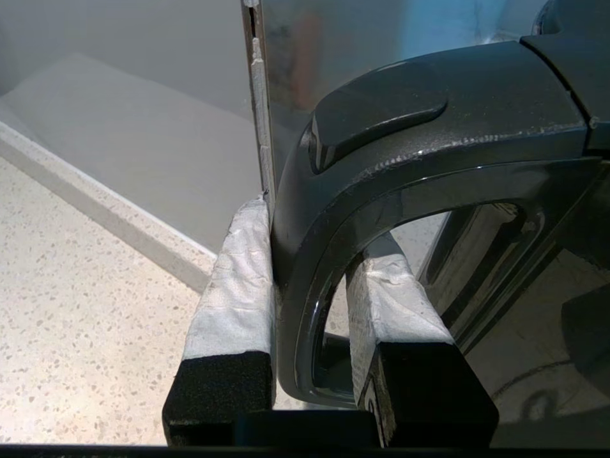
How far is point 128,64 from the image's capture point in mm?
196

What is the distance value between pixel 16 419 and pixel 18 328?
70 mm

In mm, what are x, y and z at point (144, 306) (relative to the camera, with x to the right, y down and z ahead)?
(-121, 59, 303)

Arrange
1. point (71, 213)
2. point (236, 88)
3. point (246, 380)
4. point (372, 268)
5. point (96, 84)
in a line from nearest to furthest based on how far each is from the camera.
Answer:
point (246, 380) → point (372, 268) → point (236, 88) → point (96, 84) → point (71, 213)

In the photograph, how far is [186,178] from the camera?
9.28 inches

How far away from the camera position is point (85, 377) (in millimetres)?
267

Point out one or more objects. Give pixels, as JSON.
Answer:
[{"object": "handle", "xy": [434, 126]}]

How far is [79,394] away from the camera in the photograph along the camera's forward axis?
0.259 metres

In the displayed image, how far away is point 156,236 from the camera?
0.975 ft

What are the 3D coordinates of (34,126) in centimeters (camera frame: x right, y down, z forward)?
(-23.3, -8.8, 33.6)

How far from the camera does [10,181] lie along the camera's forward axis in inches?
15.39

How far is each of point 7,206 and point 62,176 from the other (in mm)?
81

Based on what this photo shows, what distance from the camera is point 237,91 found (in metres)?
0.161

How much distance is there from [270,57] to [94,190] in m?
0.239

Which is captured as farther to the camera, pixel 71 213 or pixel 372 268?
pixel 71 213

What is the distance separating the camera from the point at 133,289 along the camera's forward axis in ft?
1.025

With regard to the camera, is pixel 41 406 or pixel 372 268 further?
pixel 41 406
